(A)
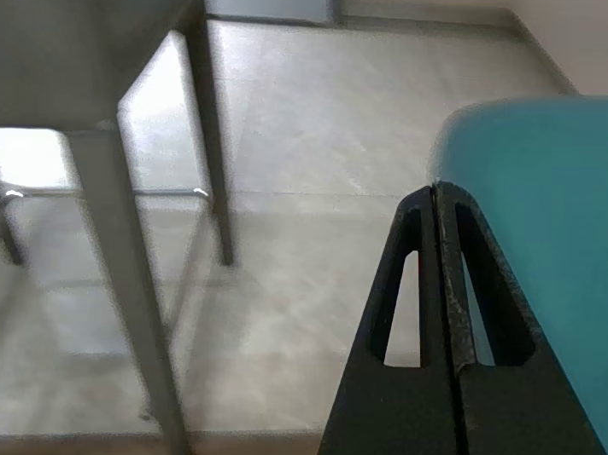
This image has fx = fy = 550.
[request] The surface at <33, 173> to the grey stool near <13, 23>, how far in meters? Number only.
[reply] 1.08
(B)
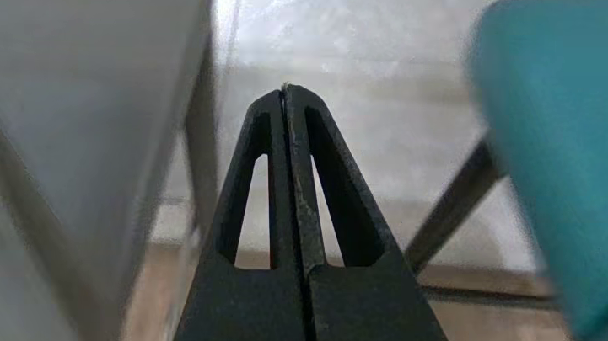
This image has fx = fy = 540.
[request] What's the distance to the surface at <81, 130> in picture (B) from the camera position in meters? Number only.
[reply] 0.36
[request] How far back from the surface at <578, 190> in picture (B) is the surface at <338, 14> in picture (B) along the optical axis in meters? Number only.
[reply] 1.23
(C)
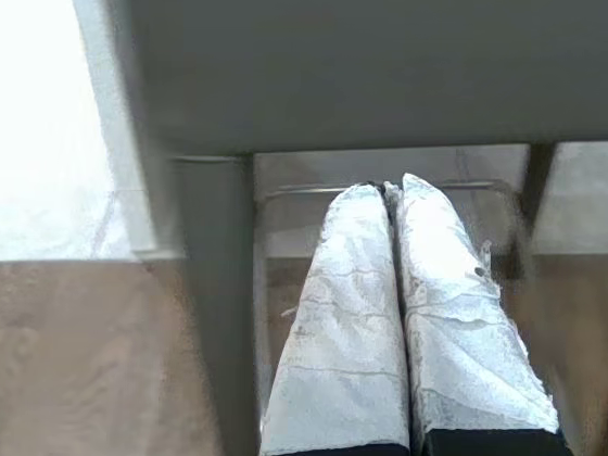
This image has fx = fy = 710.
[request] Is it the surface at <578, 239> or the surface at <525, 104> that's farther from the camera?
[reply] surface at <578, 239>
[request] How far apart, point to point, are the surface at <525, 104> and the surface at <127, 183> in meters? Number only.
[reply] 0.77
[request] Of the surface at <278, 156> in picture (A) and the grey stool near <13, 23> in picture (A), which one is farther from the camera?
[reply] surface at <278, 156> in picture (A)
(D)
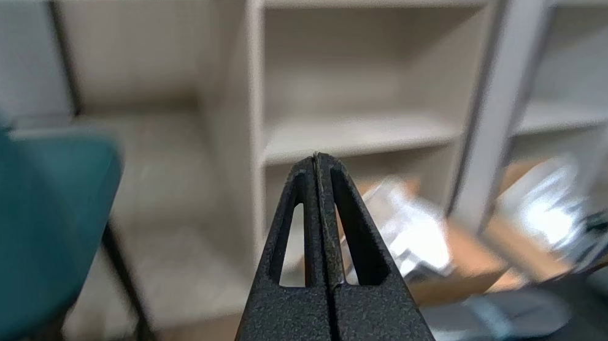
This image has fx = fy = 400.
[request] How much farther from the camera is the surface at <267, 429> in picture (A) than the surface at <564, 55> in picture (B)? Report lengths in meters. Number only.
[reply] 0.45
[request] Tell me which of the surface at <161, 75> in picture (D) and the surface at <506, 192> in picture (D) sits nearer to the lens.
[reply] surface at <506, 192> in picture (D)
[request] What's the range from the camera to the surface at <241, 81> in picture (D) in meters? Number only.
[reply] 0.96
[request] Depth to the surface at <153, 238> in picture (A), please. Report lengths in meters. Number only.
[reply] 1.22
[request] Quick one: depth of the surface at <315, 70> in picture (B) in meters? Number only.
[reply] 1.39
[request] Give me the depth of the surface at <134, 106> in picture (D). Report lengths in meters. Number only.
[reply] 2.54
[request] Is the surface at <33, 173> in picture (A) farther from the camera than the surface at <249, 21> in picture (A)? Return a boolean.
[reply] False
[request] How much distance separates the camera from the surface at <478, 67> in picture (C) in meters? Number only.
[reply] 0.36
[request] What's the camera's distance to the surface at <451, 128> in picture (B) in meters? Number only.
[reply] 1.30
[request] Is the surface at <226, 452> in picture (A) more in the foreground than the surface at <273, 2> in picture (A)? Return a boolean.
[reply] True
